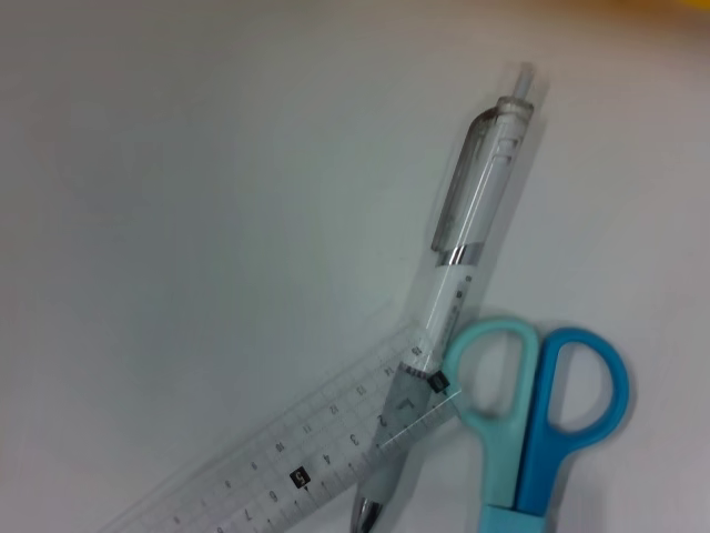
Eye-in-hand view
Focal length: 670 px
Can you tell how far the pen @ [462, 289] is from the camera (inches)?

approximately 7.5 in

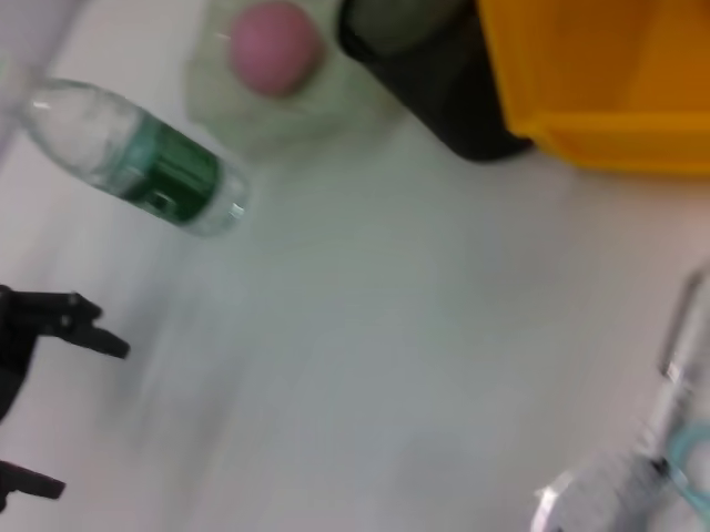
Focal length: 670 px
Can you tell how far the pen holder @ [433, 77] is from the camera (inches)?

approximately 11.9 in

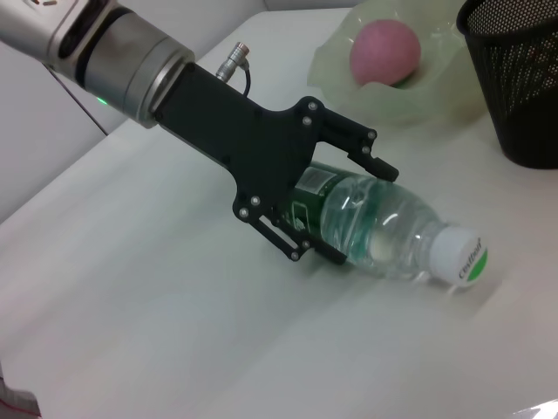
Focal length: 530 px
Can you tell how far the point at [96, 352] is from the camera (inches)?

approximately 17.8 in

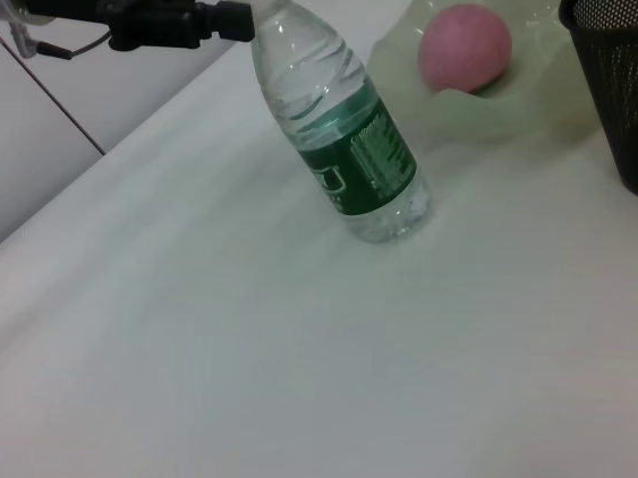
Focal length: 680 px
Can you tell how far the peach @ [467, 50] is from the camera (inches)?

approximately 18.1 in

